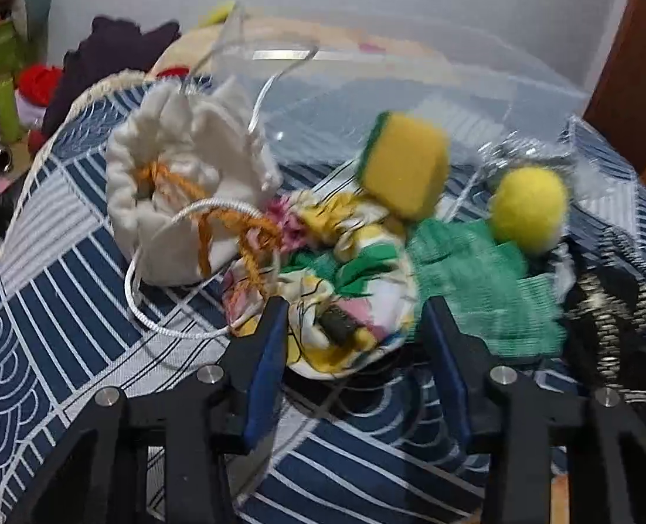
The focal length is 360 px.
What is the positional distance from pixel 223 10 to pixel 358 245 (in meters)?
1.539

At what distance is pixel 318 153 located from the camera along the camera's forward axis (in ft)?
0.693

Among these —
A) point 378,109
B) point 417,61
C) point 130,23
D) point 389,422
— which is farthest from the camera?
point 130,23

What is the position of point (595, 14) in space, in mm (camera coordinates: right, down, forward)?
(1628, -1450, 1303)

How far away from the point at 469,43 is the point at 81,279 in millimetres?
387

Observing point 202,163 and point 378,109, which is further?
point 378,109

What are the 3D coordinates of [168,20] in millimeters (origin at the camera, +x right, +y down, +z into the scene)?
(-687, -982, 1167)

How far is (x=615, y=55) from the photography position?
54.59 inches

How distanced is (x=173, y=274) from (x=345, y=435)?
0.093 metres

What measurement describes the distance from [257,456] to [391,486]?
1.76 inches

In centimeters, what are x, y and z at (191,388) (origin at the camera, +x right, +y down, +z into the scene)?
(-3.0, 2.9, 7.5)

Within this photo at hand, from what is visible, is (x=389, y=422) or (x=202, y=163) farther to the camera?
(x=202, y=163)

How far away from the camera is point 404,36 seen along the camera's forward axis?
295mm

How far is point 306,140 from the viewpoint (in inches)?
7.94

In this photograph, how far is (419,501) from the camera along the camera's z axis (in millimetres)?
100

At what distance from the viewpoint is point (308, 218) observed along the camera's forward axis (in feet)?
0.467

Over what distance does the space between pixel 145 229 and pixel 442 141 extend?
123mm

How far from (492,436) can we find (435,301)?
0.178ft

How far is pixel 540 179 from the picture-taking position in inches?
6.00

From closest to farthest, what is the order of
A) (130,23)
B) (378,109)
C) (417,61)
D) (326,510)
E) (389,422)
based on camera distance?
(326,510), (389,422), (417,61), (378,109), (130,23)

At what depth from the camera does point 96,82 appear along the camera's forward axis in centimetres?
50.9

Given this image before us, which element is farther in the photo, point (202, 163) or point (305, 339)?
point (202, 163)

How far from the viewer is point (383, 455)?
111mm
